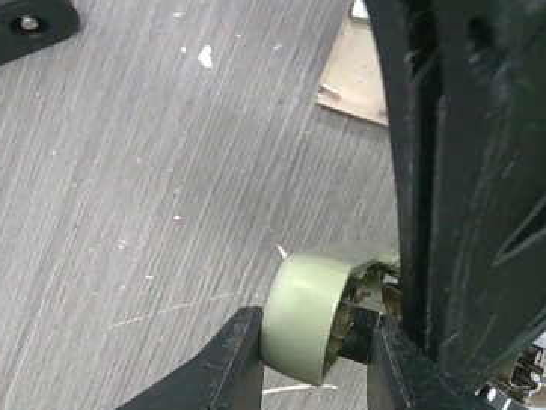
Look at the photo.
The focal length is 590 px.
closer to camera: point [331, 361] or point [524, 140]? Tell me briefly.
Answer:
Of point [524, 140] and point [331, 361], the one nearer the lens is point [524, 140].
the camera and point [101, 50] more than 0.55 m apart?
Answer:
Nope.
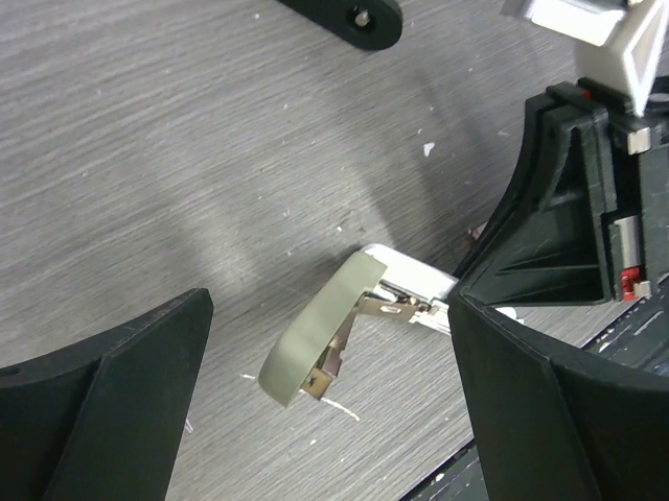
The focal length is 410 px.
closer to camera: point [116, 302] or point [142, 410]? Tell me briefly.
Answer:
Of point [142, 410] and point [116, 302], the one nearer the lens is point [142, 410].
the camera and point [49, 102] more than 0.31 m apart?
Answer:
Nope.
